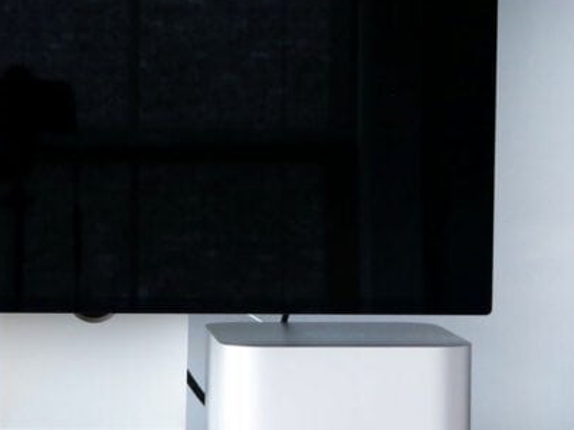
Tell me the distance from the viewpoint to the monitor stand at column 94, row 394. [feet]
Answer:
5.7 feet.
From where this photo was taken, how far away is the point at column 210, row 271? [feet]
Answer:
5.7 feet.
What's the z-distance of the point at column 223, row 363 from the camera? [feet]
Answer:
5.5 feet.
